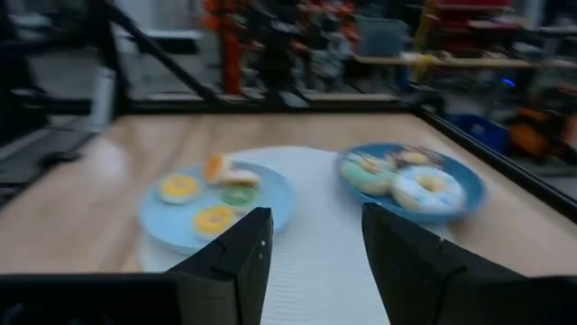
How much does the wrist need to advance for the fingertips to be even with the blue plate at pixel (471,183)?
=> 26.3 centimetres
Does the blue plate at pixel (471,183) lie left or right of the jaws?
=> right
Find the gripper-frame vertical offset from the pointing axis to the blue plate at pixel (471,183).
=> down 10.7 centimetres
